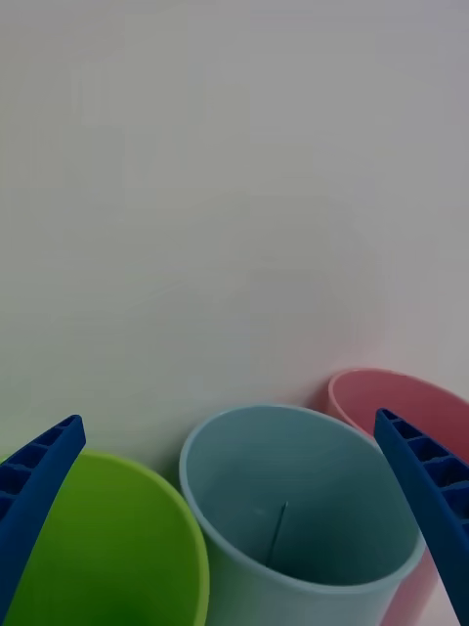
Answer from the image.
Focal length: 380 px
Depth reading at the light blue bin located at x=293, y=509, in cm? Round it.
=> 36 cm.
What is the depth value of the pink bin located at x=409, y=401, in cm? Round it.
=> 44 cm.
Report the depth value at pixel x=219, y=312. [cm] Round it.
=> 29 cm.
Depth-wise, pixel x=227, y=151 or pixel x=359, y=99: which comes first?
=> Pixel x=227, y=151.
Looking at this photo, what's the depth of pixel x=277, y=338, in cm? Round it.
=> 34 cm.
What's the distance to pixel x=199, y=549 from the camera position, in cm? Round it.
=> 20 cm.
